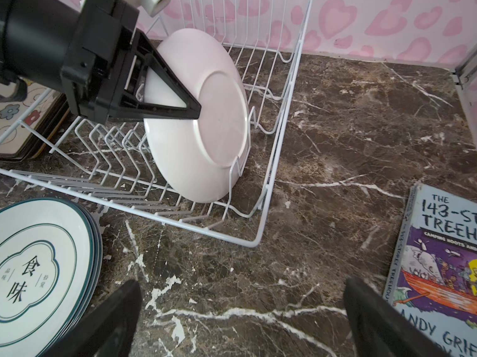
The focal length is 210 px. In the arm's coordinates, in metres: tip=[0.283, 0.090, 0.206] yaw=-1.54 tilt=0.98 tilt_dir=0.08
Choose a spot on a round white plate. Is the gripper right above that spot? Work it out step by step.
Round white plate: pixel (212, 135)
Where the gripper would land: (248, 294)
Offset right in the image: about -0.037 m
Offset up in the image: about 0.153 m
Image right, in the arm's axes = (cos(yaw), sin(yaw)) = (cos(-1.54), sin(-1.54)) = (0.031, -1.000)
Image up, in the arm's axes = (-sin(yaw), cos(yaw)) = (1.000, 0.031)
Move = offset right * image right + offset up * image up = -0.037 * (0.031, -1.000) + 0.153 * (1.000, 0.031) = (0.152, 0.042) m
Goal = tip + move = (0.283, 0.090) + (0.152, 0.042) = (0.435, 0.132) m
Length of the move = sqrt(0.152^2 + 0.042^2) = 0.158 m
Lined up (within 0.02 m)? 0.158 >= 0.02, so no
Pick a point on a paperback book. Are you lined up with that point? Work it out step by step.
Paperback book: pixel (468, 267)
Where the gripper would land: (248, 294)
Offset right in the image: about 0.262 m
Offset up in the image: about 0.024 m
Image right, in the arm's axes = (cos(yaw), sin(yaw)) = (cos(-1.54), sin(-1.54)) = (0.031, -1.000)
Image up, in the arm's axes = (-sin(yaw), cos(yaw)) = (1.000, 0.031)
Move = offset right * image right + offset up * image up = 0.262 * (0.031, -1.000) + 0.024 * (1.000, 0.031) = (0.032, -0.261) m
Goal = tip + move = (0.283, 0.090) + (0.032, -0.261) = (0.315, -0.171) m
Length of the move = sqrt(0.032^2 + (-0.261)^2) = 0.263 m
Lined up (within 0.02 m)? 0.263 >= 0.02, so no
